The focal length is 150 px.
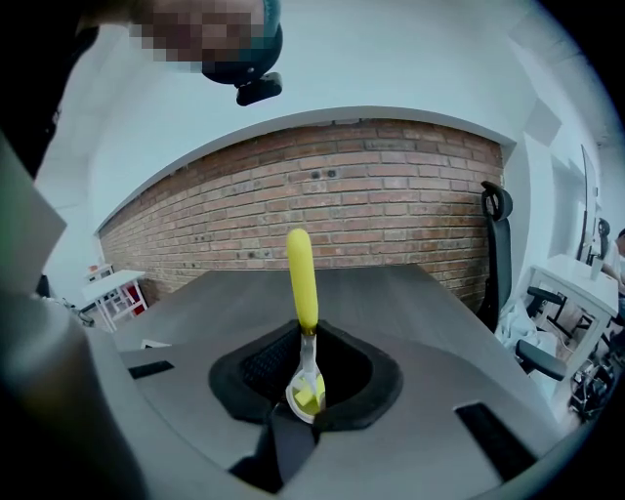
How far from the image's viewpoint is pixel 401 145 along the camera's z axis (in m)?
0.52

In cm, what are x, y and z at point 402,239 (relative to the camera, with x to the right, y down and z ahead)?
(43.4, -3.6, 63.6)

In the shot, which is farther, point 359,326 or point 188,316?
point 188,316

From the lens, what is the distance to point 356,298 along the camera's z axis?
18.40 inches

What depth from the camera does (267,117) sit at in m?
0.45

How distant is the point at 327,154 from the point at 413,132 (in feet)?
1.40

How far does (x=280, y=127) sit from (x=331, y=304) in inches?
28.66

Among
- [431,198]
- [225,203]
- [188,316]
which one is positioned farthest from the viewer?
[225,203]

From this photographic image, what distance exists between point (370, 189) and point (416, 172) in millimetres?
241

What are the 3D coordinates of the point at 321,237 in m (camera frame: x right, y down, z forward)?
(0.048, -0.045, 0.692)

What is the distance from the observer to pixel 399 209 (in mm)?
604

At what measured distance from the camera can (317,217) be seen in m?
0.67

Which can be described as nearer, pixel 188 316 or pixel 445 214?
pixel 188 316

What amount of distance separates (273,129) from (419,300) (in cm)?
86.1

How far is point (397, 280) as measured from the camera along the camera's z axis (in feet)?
1.73

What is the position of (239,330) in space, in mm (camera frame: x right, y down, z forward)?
(-204, 237, 362)

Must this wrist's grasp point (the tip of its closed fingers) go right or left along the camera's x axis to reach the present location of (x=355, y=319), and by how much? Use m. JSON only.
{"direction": "right", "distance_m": 0.130}

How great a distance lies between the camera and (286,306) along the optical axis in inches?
18.32

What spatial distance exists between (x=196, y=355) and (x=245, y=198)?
2.229ft

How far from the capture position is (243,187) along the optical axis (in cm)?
68.0

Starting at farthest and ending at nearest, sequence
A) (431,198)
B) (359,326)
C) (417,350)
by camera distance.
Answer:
(431,198), (359,326), (417,350)

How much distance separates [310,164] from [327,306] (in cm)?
58.7

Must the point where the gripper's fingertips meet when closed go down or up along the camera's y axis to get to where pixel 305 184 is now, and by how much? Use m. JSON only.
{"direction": "up", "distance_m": 0.341}

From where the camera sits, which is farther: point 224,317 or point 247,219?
point 247,219

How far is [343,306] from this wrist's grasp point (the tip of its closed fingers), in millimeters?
373

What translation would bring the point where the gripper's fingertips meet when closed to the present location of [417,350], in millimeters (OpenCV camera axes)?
(240, 173, 136)

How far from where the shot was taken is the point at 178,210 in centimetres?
77.8
